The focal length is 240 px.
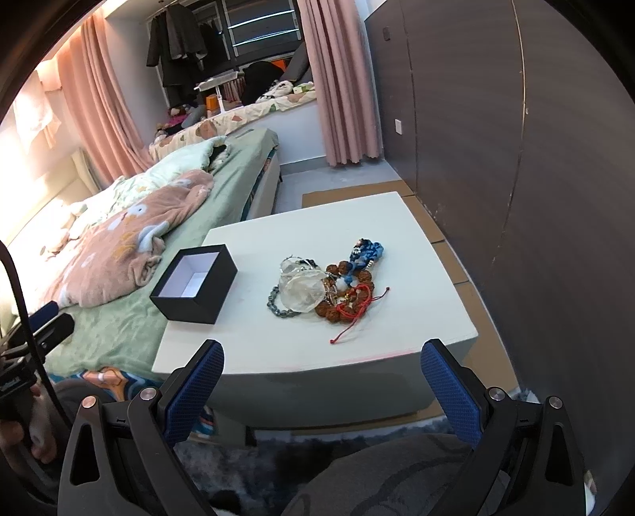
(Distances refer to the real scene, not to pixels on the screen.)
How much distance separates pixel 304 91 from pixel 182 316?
176.6 cm

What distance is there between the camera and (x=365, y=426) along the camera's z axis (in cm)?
54.8

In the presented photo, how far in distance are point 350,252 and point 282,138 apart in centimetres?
166.8

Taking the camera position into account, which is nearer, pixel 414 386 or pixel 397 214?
pixel 414 386

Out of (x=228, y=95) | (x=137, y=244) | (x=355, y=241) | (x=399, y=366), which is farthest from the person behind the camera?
(x=228, y=95)

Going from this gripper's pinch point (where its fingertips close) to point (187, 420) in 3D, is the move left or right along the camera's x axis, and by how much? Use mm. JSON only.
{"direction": "left", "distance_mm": 49}

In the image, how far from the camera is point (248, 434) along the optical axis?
527 mm

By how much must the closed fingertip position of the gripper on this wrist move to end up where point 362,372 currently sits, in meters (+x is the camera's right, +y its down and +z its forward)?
(0.047, 0.078, 0.137)

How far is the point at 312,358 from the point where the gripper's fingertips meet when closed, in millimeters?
149

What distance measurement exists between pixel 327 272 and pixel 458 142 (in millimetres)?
758

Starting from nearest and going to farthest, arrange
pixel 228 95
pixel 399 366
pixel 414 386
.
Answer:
pixel 399 366
pixel 414 386
pixel 228 95

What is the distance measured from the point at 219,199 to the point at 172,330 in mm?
491

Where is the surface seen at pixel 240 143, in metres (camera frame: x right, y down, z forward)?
(-0.481, -0.778, 1.258)

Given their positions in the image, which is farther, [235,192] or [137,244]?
[235,192]

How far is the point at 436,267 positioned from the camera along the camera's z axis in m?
0.319

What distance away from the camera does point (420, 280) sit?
0.312 metres

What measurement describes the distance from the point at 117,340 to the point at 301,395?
363mm

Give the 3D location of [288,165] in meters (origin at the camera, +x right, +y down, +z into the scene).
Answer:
(-0.262, -0.871, 1.827)

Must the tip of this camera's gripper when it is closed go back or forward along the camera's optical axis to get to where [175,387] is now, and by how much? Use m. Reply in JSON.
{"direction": "back", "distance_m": 0.060}

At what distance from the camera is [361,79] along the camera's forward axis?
1.257 metres

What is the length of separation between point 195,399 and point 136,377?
347 mm

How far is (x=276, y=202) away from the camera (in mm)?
1556

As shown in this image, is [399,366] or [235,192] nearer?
[399,366]

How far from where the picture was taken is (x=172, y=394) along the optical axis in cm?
6.5

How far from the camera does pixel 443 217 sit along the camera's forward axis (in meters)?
0.986

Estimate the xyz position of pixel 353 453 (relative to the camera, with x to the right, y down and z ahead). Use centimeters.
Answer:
(8.1, 45.7, 49.8)

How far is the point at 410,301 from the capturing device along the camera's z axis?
0.958ft
